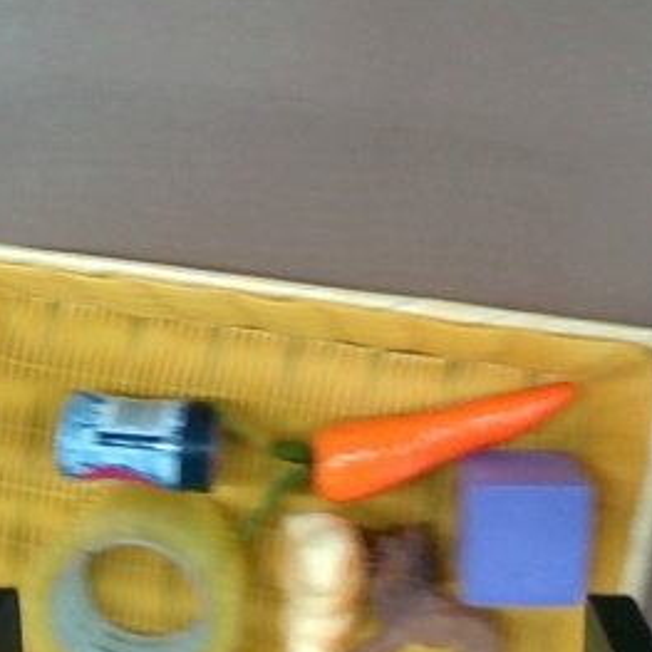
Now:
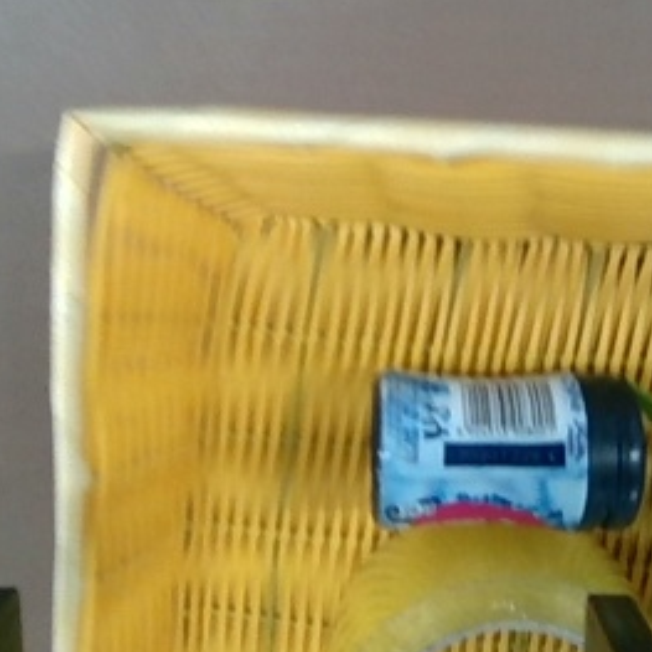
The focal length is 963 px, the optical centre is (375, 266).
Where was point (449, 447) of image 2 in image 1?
[97, 434]
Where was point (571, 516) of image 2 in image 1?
[167, 480]
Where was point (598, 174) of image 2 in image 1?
[176, 288]
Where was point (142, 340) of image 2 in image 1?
out of view
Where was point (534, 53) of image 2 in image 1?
[187, 209]
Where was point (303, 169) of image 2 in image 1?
[23, 273]
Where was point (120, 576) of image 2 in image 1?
out of view
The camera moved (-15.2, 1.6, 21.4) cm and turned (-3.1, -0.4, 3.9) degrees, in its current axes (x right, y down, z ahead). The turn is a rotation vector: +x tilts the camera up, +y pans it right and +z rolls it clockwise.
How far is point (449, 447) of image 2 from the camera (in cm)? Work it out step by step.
Same point in image 1: (97, 434)
Lens distortion: small
Without the rotation = (97, 434) rotated by (3.1, 0.4, -3.9) degrees = (117, 399)
Parallax in x = 117 - 449 = -332 px
Pixels from centre = 117 - 375 = -258 px
Depth = (focal length · move right - pixels from centre · move ahead) / parallax = (963 · (-15.2) - (-258) · 21.4) / (-332) = (-14637.6 - (-5521.2)) / (-332) = -9116.4 / (-332) = 27.5 cm
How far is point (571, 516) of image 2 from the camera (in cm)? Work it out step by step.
Same point in image 1: (167, 480)
Lens distortion: small
Without the rotation = (167, 480) rotated by (3.1, 0.4, -3.9) degrees = (189, 439)
Parallax in x = 189 - 571 = -382 px
Pixels from centre = 189 - 375 = -186 px
Depth = (focal length · move right - pixels from centre · move ahead) / parallax = (963 · (-15.2) - (-186) · 21.4) / (-382) = (-14637.6 - (-3980.4)) / (-382) = -10657.2 / (-382) = 27.9 cm
